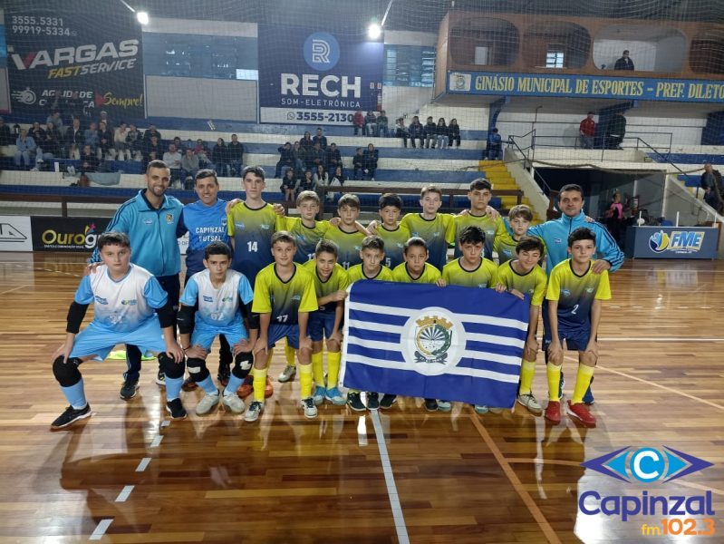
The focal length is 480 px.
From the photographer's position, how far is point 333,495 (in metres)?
2.70

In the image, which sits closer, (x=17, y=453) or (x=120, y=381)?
(x=17, y=453)

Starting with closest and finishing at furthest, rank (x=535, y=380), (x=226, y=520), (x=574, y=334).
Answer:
1. (x=226, y=520)
2. (x=574, y=334)
3. (x=535, y=380)

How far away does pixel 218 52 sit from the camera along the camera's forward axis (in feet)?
53.6

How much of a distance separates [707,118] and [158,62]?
19261 mm

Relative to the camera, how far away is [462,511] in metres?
2.58

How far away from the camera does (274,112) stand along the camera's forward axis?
53.8 ft

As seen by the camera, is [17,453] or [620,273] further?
[620,273]

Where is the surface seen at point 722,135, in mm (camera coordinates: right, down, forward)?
(12703, -4803, 16938)

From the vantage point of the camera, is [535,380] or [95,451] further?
[535,380]

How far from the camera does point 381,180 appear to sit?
1477 centimetres

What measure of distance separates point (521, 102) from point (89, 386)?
15533 millimetres

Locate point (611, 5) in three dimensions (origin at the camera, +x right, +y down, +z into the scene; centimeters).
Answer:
(789, -843, 1523)

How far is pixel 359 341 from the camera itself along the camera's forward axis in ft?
12.0

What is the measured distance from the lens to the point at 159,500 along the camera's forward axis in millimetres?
2617

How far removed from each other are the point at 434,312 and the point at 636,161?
1562 centimetres

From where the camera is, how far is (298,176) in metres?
13.4

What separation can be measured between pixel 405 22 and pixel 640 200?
9880mm

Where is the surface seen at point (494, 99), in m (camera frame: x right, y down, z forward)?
(4.39, -5.72, 15.95)

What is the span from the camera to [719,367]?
4.82 meters

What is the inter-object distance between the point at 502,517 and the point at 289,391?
6.79 ft

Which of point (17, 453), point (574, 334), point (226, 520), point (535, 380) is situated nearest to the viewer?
point (226, 520)

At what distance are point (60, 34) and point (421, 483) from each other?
17.7 meters
